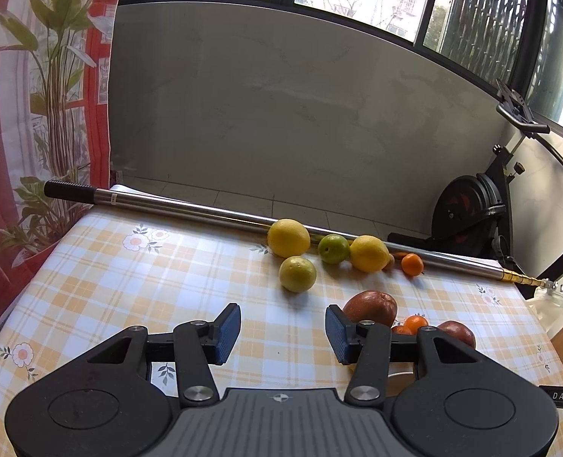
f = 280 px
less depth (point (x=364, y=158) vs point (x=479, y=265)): point (x=479, y=265)
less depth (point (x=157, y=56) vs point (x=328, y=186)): point (x=157, y=56)
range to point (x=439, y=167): 1.398 m
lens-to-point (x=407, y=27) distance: 1.115 m
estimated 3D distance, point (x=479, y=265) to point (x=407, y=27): 1.339 m
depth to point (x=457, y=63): 1.155 m
